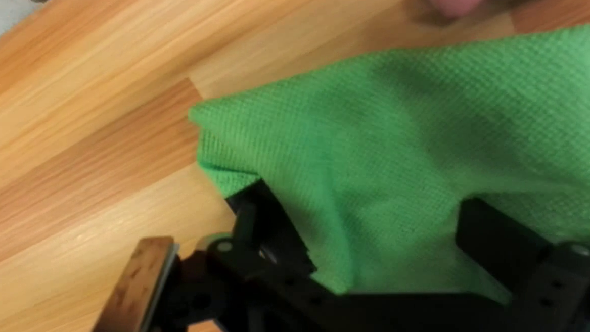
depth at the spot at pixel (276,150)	13.7 centimeters
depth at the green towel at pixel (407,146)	13.6 centimeters
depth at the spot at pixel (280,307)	8.4 centimeters
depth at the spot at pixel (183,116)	16.3 centimeters
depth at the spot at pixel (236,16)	14.1 centimeters
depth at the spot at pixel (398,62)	12.0 centimeters
